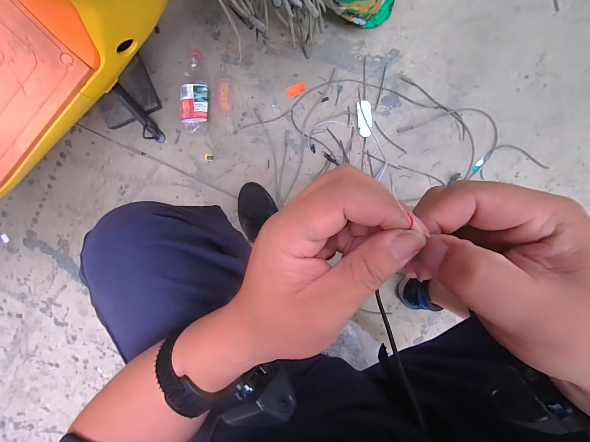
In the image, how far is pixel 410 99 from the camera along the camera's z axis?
675 millimetres

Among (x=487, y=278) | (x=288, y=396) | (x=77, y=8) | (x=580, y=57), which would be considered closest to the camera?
(x=487, y=278)

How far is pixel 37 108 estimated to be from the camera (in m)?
0.503

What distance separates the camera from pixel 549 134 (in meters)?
0.656

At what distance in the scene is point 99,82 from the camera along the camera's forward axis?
1.739ft

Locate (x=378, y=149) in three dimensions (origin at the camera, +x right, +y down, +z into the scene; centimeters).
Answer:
(22.1, -18.8, 69.2)

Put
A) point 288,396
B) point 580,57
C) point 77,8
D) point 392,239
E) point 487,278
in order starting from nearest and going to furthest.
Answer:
point 487,278 → point 392,239 → point 288,396 → point 77,8 → point 580,57

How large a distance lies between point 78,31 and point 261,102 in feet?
1.245

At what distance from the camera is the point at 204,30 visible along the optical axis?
2.302ft

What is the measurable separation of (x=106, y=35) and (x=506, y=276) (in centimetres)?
63.7

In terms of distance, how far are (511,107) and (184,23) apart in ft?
2.865

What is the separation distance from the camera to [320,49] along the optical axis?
26.92 inches

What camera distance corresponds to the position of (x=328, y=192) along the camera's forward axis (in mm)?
119

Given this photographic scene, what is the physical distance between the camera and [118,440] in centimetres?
20.7

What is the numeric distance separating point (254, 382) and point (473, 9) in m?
0.909

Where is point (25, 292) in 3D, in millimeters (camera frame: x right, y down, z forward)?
(-818, 218, 797)

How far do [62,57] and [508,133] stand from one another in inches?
38.79

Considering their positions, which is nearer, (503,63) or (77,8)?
(77,8)

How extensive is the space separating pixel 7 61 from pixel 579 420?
0.861 metres

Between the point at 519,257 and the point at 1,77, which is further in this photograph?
the point at 1,77

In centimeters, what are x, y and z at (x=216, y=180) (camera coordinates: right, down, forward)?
(-21.7, -11.3, 72.9)

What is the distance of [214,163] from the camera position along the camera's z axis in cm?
72.8

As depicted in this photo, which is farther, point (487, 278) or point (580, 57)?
point (580, 57)
